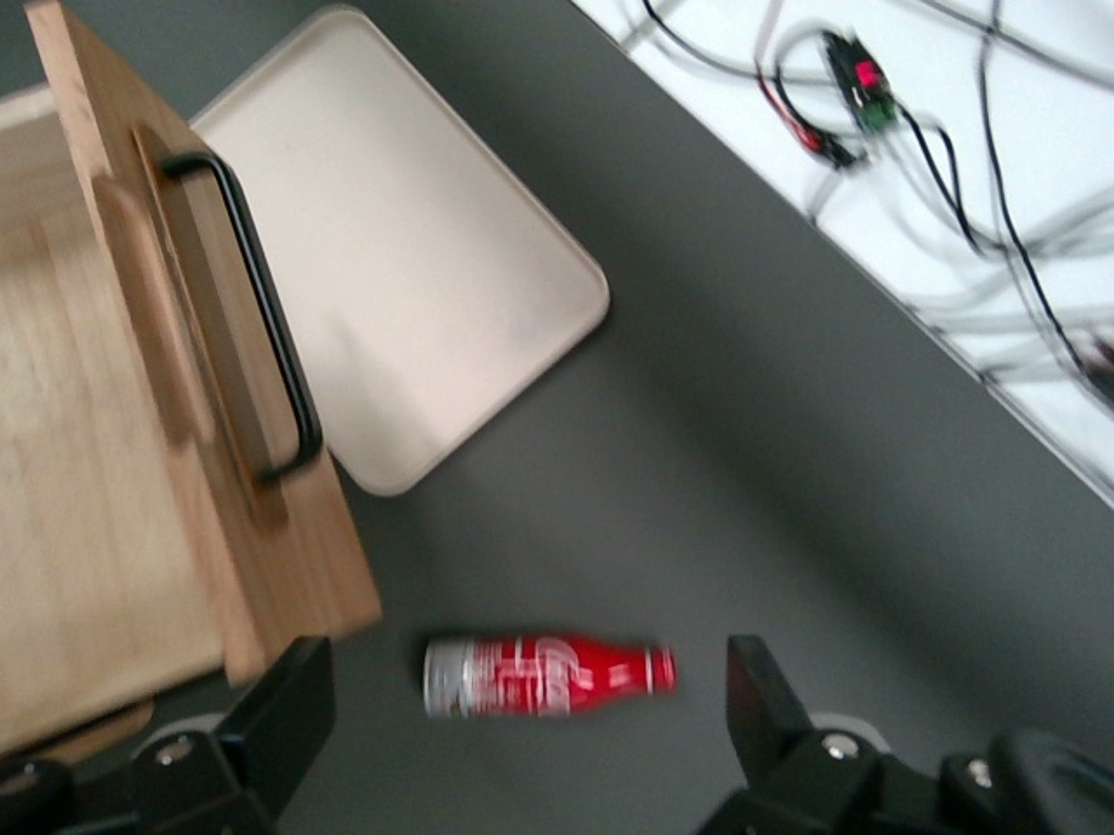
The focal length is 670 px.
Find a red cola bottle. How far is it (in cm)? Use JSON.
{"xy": [535, 674], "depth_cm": 49.1}
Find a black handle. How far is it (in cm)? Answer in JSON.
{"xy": [176, 166], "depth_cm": 30.6}
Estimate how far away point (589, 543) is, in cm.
54.3
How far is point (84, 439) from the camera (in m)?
0.359
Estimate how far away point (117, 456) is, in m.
0.356
